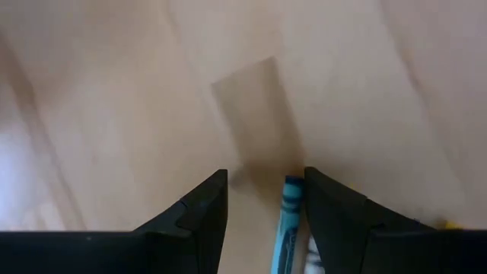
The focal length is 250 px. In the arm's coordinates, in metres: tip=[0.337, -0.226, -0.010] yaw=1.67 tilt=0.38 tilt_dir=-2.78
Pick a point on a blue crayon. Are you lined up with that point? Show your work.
Blue crayon: pixel (288, 221)
Spot straight below the gripper: (267, 182)
Gap right in the image ≈ 0.009 m
Gap up in the image ≈ -0.015 m
Image right, in the arm's axes = (cos(yaw), sin(yaw)) = (cos(1.67), sin(1.67)) = (-0.099, 0.995)
Image up, in the arm's axes = (-sin(yaw), cos(yaw)) = (-0.995, -0.099)
Move = gap right × image right + gap up × image up = 0.009 × (-0.099, 0.995) + (-0.015) × (-0.995, -0.099) = (0.014, 0.010) m
New position = tip + move = (0.337, -0.226) + (0.014, 0.010) = (0.351, -0.216) m
Distance to move = √(0.014² + 0.010²) = 0.017 m
Lined up (within 0.02 m)? 0.017 < 0.02, so yes
